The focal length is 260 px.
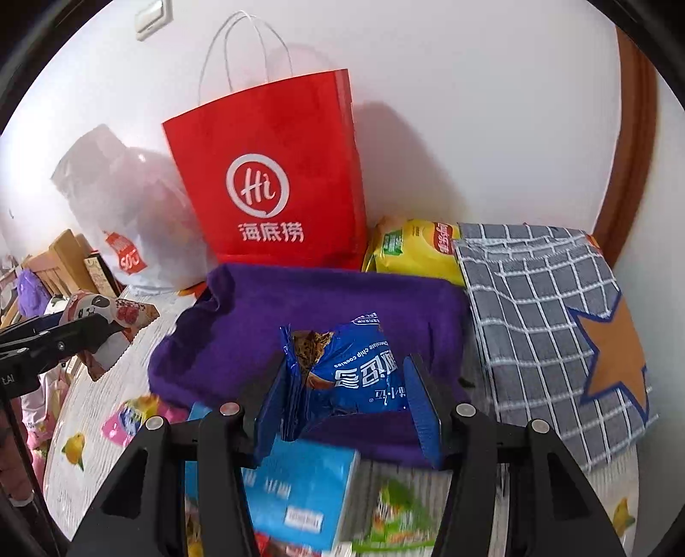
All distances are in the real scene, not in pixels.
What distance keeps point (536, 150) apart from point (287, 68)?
0.386m

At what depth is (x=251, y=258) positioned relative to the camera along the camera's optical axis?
36.3cm

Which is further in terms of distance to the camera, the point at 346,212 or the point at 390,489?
the point at 346,212

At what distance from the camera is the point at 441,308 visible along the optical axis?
0.287 m

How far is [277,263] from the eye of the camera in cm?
35.9

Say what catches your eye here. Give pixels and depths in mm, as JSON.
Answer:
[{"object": "nearby red bag", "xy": [274, 180], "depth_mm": 268}, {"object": "glossy blue cookie bag", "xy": [351, 364], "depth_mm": 110}, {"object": "soft purple cloth", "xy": [308, 309], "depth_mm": 339}]

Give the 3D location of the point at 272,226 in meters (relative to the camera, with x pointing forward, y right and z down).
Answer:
(0.315, -0.094, -0.082)

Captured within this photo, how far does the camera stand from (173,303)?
0.377 metres

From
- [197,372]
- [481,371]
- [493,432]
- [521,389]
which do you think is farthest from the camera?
[197,372]

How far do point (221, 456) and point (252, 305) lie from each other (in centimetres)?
31.7

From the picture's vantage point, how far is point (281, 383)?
9.3 centimetres

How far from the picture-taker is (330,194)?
270mm

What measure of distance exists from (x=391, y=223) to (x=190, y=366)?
0.341 meters

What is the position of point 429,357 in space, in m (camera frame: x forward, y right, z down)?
(0.265, 0.087, 0.070)

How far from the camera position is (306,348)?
11.6 cm

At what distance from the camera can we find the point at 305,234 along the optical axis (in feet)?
1.031

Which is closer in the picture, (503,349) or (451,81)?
(503,349)

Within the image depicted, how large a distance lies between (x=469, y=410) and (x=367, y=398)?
0.147 ft
